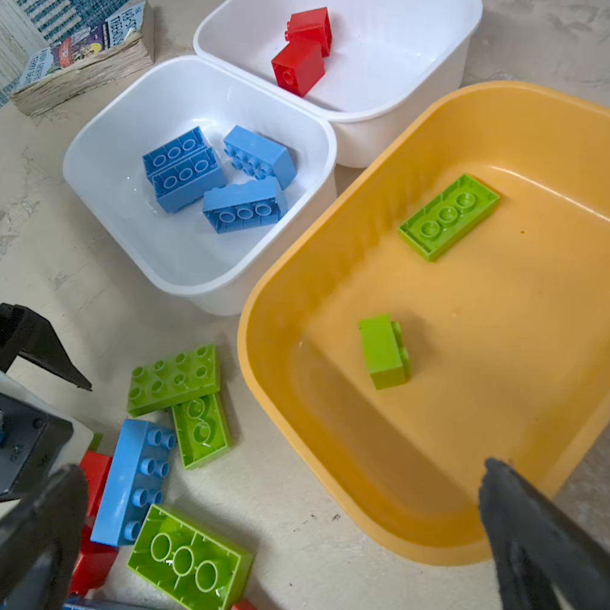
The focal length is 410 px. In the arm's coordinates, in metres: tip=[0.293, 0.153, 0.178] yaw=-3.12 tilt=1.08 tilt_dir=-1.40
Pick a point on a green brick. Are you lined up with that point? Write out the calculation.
Green brick: pixel (463, 205)
Spot straight below the gripper: (358, 527)
Offset right in the image ≈ 0.098 m
Offset up in the image ≈ 0.180 m
Image right, in the arm's axes = (cos(yaw), sin(yaw)) = (cos(-3.12), sin(-3.12)) = (-1.000, -0.022)
Image up, in the arm's axes = (-sin(yaw), cos(yaw)) = (0.022, -1.000)
Move = offset right * image right + offset up * image up = 0.098 * (-1.000, -0.022) + 0.180 * (0.022, -1.000) = (-0.094, -0.182) m
New position = tip + move = (0.293, 0.153) + (-0.094, -0.182) = (0.199, -0.029) m
Length of the move = sqrt((-0.094)^2 + (-0.182)^2) = 0.205 m
Lined up (within 0.02 m)? 0.205 >= 0.02, so no
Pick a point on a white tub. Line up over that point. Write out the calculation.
White tub: pixel (403, 18)
Spot straight below the gripper: (358, 527)
Offset right in the image ≈ 0.090 m
Offset up in the image ≈ 0.373 m
Image right, in the arm's axes = (cos(yaw), sin(yaw)) = (cos(-3.12), sin(-3.12)) = (-1.000, -0.022)
Image up, in the arm's axes = (-sin(yaw), cos(yaw)) = (0.022, -1.000)
Move = offset right * image right + offset up * image up = 0.090 * (-1.000, -0.022) + 0.373 * (0.022, -1.000) = (-0.082, -0.375) m
New position = tip + move = (0.293, 0.153) + (-0.082, -0.375) = (0.211, -0.222) m
Length of the move = sqrt((-0.082)^2 + (-0.375)^2) = 0.384 m
Lined up to begin with (within 0.02 m)? 0.384 >= 0.02, so no
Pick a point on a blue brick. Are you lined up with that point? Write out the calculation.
Blue brick: pixel (140, 468)
Spot straight below the gripper: (358, 527)
Offset right in the image ≈ -0.126 m
Offset up in the image ≈ 0.031 m
Image right, in the arm's axes = (cos(yaw), sin(yaw)) = (cos(-3.12), sin(-3.12)) = (-1.000, -0.022)
Image up, in the arm's axes = (-sin(yaw), cos(yaw)) = (0.022, -1.000)
Move = offset right * image right + offset up * image up = -0.126 * (-1.000, -0.022) + 0.031 * (0.022, -1.000) = (0.127, -0.028) m
New position = tip + move = (0.293, 0.153) + (0.127, -0.028) = (0.420, 0.125) m
Length of the move = sqrt(0.127^2 + (-0.028)^2) = 0.130 m
Lined up (within 0.02 m)? 0.130 >= 0.02, so no
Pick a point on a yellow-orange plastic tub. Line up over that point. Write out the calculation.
Yellow-orange plastic tub: pixel (543, 313)
Spot straight below the gripper: (358, 527)
Offset right in the image ≈ 0.125 m
Offset up in the image ≈ 0.101 m
Image right, in the arm's axes = (cos(yaw), sin(yaw)) = (cos(-3.12), sin(-3.12)) = (-1.000, -0.022)
Image up, in the arm's axes = (-sin(yaw), cos(yaw)) = (0.022, -1.000)
Move = offset right * image right + offset up * image up = 0.125 * (-1.000, -0.022) + 0.101 * (0.022, -1.000) = (-0.123, -0.104) m
New position = tip + move = (0.293, 0.153) + (-0.123, -0.104) = (0.170, 0.049) m
Length of the move = sqrt((-0.123)^2 + (-0.104)^2) = 0.161 m
Lined up to begin with (within 0.02 m)? 0.161 >= 0.02, so no
